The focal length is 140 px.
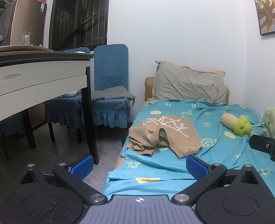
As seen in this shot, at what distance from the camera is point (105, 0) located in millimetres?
1317

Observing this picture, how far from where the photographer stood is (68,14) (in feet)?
4.760

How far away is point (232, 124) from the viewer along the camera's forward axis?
2.125 feet

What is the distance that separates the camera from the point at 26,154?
1.023 metres

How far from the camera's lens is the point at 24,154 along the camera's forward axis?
3.317 ft

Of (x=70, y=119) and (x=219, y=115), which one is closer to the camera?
(x=219, y=115)

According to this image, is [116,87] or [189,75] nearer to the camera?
[189,75]

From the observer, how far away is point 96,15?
1.383 meters

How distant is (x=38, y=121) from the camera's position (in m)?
1.557

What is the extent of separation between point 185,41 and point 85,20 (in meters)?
1.203

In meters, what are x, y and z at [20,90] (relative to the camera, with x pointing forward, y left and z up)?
(0.365, 0.394, 0.078)

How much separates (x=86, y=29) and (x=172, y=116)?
1536mm

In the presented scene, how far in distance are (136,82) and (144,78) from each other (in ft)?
0.297

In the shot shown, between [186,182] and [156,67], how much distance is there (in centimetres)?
124.8

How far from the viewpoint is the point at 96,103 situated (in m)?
1.125

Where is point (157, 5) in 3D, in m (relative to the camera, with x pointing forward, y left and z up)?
(1.205, -0.203, 1.132)

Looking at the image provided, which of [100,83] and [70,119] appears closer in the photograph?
[70,119]
